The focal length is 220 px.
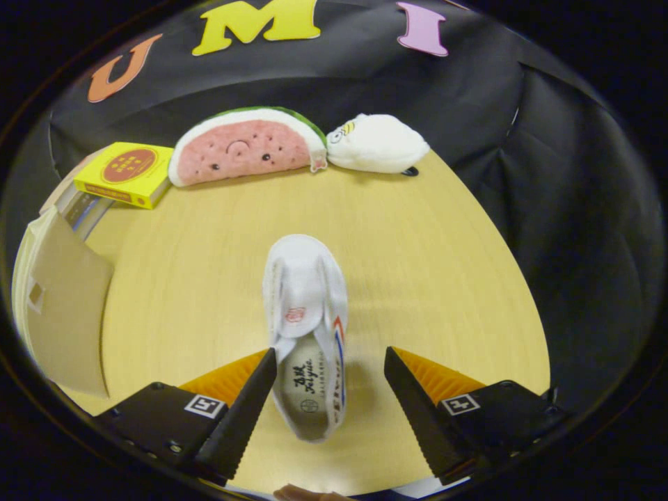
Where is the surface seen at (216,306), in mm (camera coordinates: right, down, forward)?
(-138, 75, 230)

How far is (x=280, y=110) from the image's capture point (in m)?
0.314

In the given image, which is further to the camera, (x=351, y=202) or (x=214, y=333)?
(x=351, y=202)

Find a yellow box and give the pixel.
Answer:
(125, 175)

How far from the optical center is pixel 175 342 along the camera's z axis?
7.50 inches

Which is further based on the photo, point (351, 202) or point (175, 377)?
point (351, 202)

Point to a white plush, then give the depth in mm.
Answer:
[376, 144], 358 mm

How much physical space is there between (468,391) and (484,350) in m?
0.202

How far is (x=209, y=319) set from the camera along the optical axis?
0.218m

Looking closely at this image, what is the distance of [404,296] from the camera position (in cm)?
26.1

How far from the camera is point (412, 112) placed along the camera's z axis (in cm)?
54.3

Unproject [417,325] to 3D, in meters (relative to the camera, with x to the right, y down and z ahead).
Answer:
(0.097, 0.100, 0.235)

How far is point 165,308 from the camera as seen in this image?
214 mm

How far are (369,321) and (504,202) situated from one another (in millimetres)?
752

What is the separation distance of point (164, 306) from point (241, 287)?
114 mm

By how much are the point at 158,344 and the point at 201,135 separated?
1.219 ft

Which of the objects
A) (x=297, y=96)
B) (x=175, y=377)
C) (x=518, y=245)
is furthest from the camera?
(x=518, y=245)

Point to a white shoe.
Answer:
(305, 327)

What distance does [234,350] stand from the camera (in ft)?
0.656

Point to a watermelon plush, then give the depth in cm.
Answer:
(246, 147), 32.4 cm

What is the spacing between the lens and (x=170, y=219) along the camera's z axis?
30.8 cm
